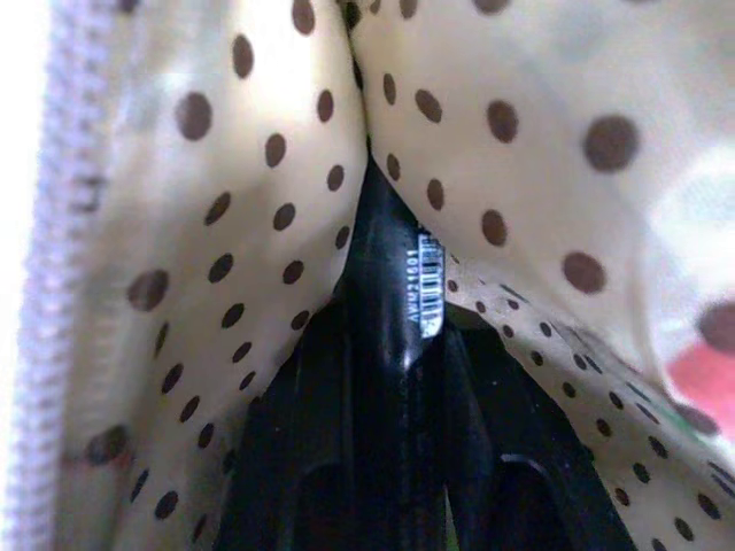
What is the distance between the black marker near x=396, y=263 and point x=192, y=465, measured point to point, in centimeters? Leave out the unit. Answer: 4.7
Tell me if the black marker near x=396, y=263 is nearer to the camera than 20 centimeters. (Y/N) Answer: Y
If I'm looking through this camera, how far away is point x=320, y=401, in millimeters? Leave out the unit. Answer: 63
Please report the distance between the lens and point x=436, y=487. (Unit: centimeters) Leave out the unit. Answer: 8.2
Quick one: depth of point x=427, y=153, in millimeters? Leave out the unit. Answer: 67
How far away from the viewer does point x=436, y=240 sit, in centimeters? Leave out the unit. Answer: 7.6
